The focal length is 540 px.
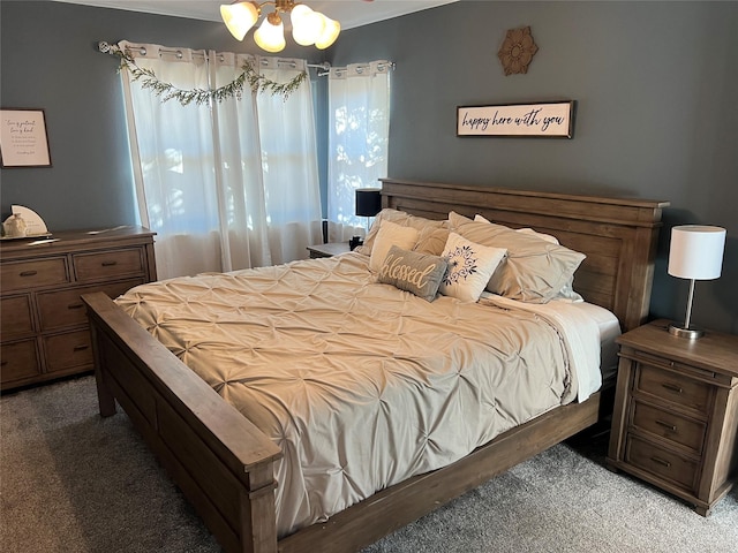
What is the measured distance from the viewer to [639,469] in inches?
99.8

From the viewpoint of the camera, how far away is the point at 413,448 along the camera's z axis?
1906 mm

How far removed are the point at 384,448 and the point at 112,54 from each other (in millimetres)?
3567

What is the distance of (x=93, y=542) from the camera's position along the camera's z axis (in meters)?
2.16

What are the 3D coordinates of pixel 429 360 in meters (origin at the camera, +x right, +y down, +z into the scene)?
(0.23, 0.32, 2.06)

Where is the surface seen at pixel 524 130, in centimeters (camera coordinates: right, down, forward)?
(95, -89, 329)

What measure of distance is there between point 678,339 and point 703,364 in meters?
0.26

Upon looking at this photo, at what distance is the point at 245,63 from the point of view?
4.41 metres

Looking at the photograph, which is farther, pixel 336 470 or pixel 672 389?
pixel 672 389

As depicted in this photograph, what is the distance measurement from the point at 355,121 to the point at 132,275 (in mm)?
2211

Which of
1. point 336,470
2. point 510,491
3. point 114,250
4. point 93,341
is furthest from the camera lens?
point 114,250

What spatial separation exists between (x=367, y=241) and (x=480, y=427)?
6.54 ft

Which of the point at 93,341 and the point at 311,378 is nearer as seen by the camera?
the point at 311,378

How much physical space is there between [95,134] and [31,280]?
47.8 inches

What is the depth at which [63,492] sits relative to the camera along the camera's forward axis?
2.48m

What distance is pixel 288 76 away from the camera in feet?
15.4

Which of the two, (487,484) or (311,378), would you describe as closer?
(311,378)

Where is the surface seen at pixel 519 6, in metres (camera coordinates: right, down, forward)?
(0.90, -1.61, 3.21)

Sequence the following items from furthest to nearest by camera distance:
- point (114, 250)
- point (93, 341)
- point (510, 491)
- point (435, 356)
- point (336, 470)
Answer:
1. point (114, 250)
2. point (93, 341)
3. point (510, 491)
4. point (435, 356)
5. point (336, 470)

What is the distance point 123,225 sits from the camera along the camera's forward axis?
4133mm

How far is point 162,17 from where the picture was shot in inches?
161

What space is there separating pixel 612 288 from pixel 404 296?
110cm

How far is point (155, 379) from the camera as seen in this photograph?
206 centimetres
